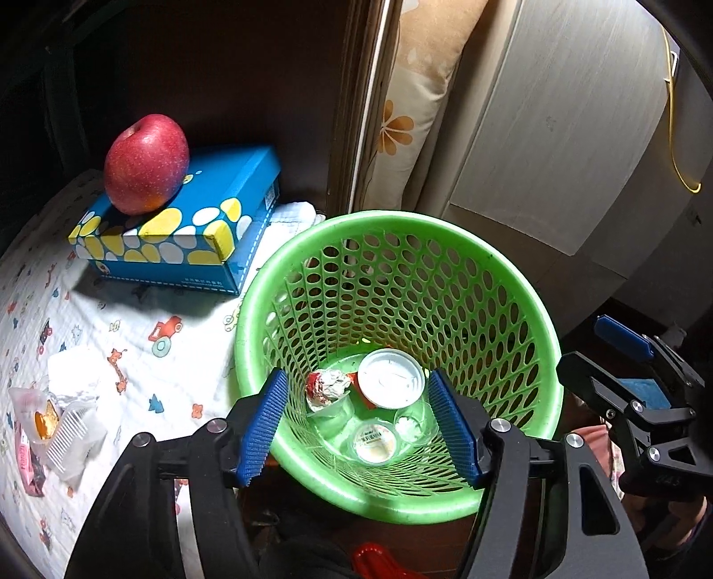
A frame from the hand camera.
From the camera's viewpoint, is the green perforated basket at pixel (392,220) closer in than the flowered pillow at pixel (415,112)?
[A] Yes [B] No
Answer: A
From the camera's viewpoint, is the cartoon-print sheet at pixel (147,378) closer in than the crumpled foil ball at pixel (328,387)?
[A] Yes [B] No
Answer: A
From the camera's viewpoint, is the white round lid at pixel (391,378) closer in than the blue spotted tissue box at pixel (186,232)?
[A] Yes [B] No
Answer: B
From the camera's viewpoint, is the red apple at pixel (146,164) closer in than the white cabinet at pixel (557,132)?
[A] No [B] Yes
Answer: B
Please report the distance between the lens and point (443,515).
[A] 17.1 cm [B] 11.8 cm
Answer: B
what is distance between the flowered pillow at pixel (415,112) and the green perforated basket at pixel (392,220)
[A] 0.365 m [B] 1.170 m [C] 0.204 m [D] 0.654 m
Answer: A
